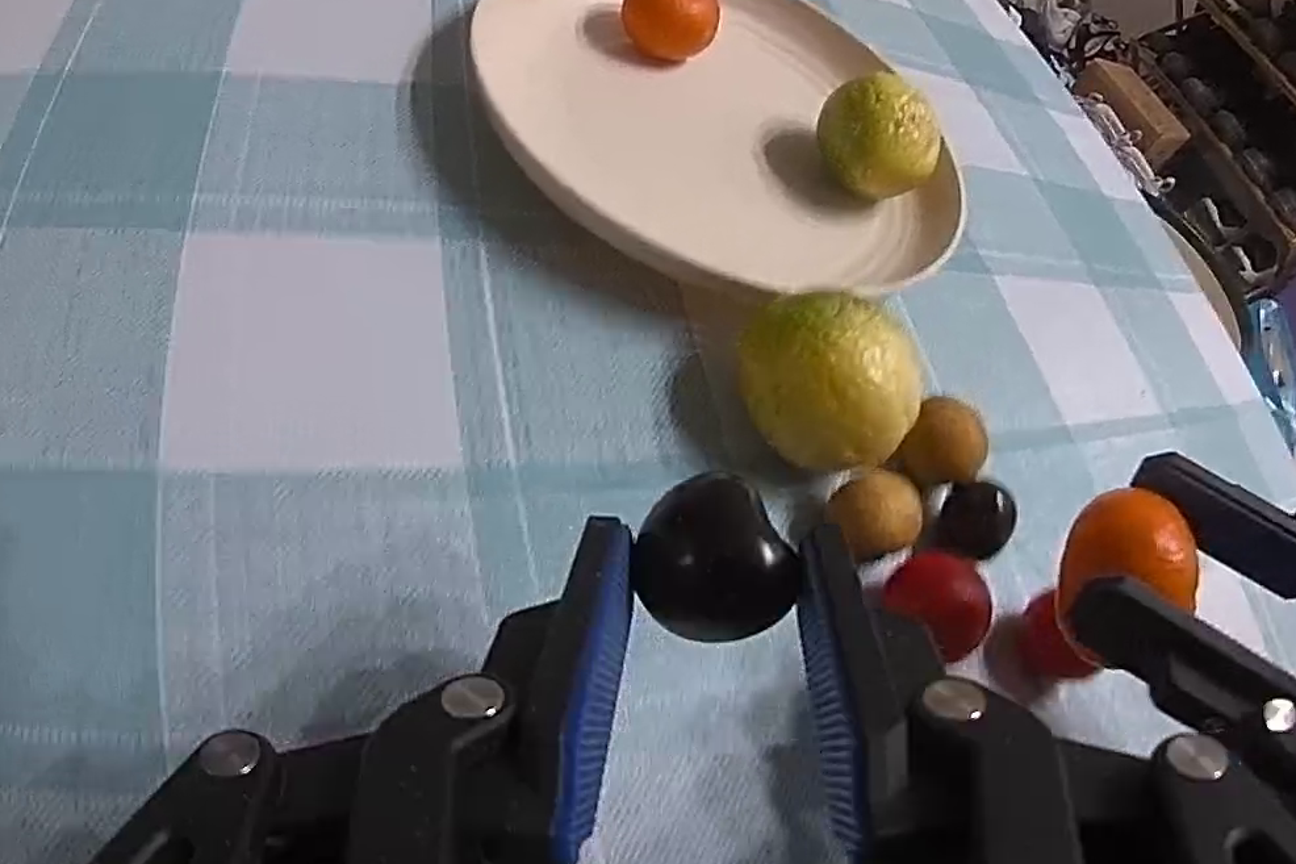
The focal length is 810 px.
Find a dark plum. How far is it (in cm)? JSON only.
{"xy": [714, 576], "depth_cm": 11.9}
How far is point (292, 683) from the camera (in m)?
0.16
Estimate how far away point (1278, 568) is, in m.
0.15
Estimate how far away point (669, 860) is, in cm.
17.5
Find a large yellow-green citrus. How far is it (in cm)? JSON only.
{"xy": [830, 379], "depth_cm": 23.3}
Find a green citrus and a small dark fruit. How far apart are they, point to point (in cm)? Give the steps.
Green citrus: pixel (878, 132), depth: about 32.5 cm
Small dark fruit: pixel (977, 520), depth: about 25.5 cm
Difference in the image plane: about 14.7 cm
Depth difference = 32.5 - 25.5 = 7.0 cm
Distance = sqrt(difference in the image plane^2 + depth difference^2) = sqrt(14.7^2 + 7.0^2) = 16.3 cm
